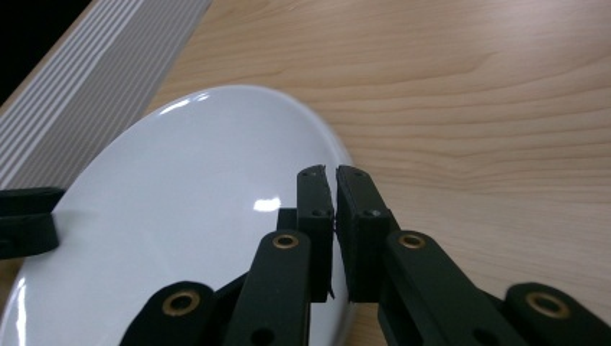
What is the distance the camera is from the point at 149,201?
0.200 metres

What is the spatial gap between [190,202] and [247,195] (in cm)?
4.0

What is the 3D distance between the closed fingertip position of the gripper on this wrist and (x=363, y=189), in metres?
0.027

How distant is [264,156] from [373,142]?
6.1 centimetres

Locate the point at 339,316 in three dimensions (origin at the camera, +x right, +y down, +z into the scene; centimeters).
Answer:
(1.0, 4.2, 9.1)

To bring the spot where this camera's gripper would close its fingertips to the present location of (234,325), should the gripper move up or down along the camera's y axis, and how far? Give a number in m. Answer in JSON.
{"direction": "down", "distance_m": 0.016}

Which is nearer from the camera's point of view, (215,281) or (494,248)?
(494,248)

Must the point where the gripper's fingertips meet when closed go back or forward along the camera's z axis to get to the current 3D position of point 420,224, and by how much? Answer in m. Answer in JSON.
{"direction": "forward", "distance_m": 0.026}

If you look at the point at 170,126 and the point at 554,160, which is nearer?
the point at 554,160

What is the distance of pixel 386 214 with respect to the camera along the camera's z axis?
7.4 centimetres

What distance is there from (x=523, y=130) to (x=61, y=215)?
0.267 m

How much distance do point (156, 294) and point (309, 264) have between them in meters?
0.028

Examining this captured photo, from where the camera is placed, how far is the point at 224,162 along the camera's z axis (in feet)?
0.622

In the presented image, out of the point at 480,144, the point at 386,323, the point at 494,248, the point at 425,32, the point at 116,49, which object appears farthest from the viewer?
the point at 116,49

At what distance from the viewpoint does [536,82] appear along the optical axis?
150mm

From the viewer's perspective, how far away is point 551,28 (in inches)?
6.35

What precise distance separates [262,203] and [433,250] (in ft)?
0.376

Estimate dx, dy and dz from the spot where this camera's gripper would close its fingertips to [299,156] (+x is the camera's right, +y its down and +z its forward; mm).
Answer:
(-12, -15, 50)

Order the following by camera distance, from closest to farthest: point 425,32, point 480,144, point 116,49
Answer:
point 480,144
point 425,32
point 116,49

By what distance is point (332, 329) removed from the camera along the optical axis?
0.090m

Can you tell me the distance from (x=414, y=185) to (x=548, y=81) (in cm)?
8.1

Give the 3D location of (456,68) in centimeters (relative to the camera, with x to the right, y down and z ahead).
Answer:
(8.4, -5.8, 17.2)

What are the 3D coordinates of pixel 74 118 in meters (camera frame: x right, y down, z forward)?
(-0.246, -0.057, 0.331)

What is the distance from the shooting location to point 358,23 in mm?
225

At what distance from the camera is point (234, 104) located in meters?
0.193

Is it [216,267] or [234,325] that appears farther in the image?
[216,267]

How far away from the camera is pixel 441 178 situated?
145 mm
